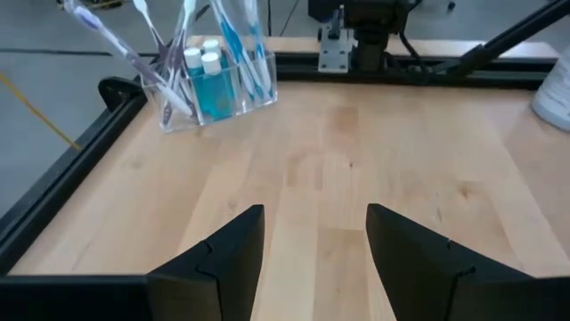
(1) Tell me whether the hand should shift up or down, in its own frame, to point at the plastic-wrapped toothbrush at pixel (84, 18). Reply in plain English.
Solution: In the tool frame, the vertical direction toward the plastic-wrapped toothbrush at pixel (84, 18) is up.
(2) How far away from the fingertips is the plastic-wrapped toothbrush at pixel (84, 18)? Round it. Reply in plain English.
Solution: The plastic-wrapped toothbrush at pixel (84, 18) is located 38 centimetres from the end effector's fingertips.
